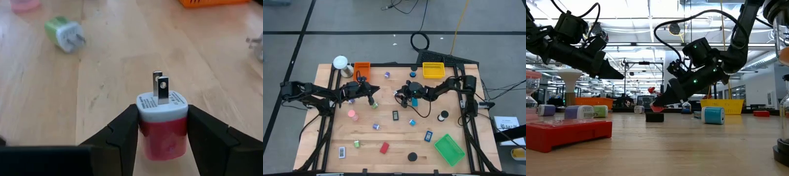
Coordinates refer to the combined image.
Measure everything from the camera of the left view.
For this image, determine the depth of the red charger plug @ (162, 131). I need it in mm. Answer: 95 mm
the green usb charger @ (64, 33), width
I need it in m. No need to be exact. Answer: 0.04 m
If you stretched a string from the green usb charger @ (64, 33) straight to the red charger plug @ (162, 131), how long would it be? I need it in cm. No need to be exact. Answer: 16 cm
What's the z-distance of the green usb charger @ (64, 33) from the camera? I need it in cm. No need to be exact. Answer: 18 cm
